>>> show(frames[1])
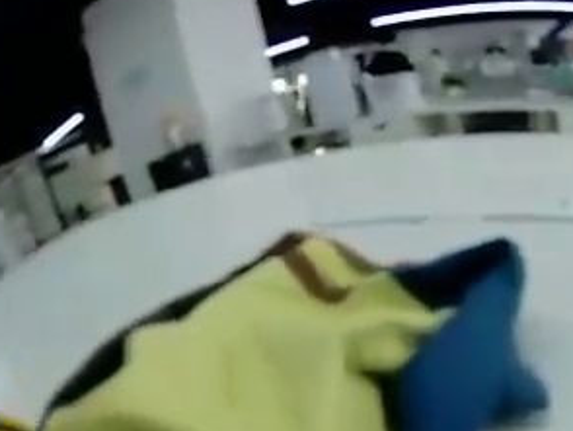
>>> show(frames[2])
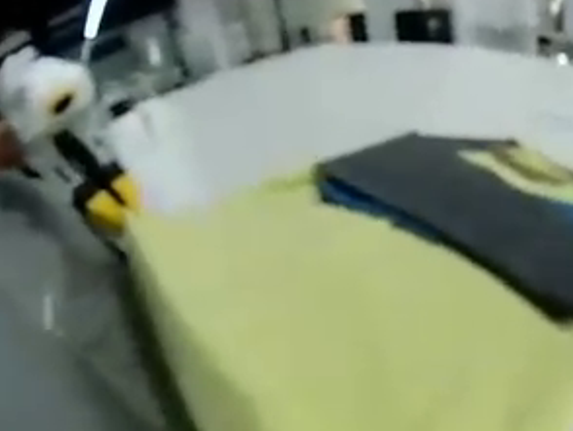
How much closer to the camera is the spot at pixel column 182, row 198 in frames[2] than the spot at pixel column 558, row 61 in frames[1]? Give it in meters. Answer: 4.23 m.
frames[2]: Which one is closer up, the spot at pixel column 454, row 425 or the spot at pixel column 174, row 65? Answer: The spot at pixel column 454, row 425.
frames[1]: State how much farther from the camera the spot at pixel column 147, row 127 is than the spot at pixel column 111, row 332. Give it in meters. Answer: 2.58 m.
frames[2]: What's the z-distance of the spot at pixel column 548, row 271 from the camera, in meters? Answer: 0.21 m.
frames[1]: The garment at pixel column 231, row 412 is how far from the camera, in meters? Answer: 0.10 m.
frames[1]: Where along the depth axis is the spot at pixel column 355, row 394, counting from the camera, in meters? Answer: 0.12 m.
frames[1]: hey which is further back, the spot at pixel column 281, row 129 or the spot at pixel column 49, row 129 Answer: The spot at pixel column 49, row 129.
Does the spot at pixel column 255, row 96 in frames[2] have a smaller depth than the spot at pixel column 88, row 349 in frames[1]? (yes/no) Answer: No.
